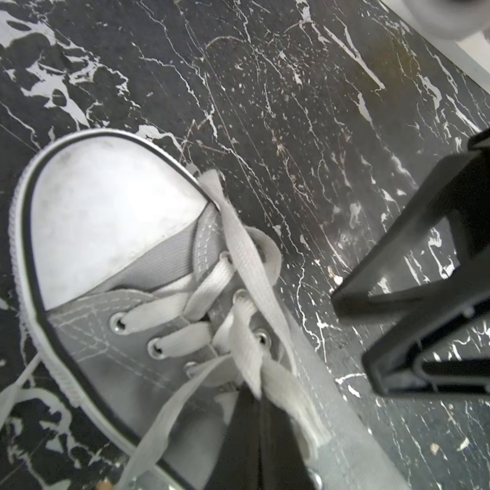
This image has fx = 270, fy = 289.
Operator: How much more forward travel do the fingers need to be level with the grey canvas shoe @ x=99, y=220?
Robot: 3.1 cm
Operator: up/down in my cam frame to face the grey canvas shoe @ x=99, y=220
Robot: up
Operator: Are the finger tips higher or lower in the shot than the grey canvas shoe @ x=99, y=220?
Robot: lower
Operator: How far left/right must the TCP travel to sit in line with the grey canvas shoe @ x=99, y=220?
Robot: 6.0 cm left
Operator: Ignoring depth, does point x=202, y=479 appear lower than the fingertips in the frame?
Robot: yes
